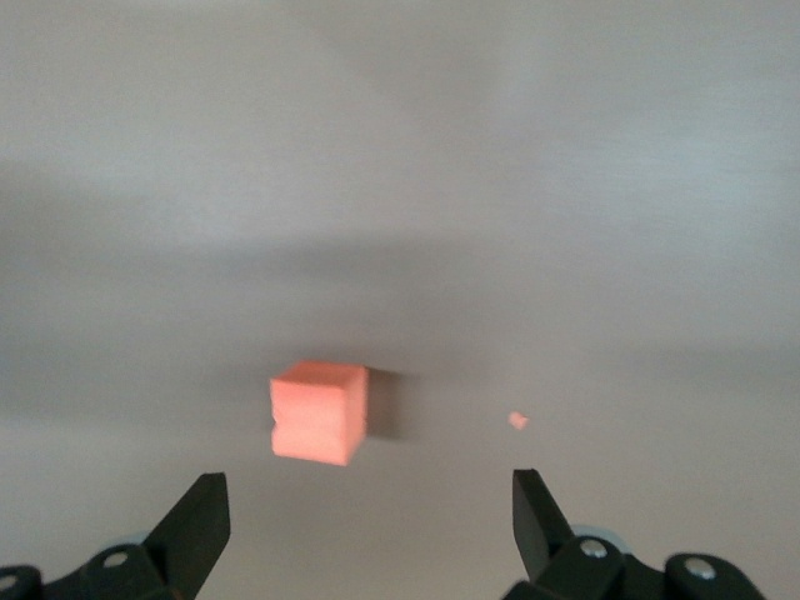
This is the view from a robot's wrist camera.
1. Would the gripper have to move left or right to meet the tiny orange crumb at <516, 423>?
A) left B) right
B
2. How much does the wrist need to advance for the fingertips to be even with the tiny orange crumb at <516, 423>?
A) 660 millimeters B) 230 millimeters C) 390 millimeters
B
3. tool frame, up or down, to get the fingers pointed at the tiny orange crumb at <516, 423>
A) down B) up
A
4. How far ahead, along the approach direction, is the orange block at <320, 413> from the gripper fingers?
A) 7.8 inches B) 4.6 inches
A
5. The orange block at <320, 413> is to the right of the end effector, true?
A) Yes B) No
B
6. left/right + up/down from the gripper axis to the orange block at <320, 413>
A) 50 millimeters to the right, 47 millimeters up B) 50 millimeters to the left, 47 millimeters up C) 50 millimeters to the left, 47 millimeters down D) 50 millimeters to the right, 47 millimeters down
C
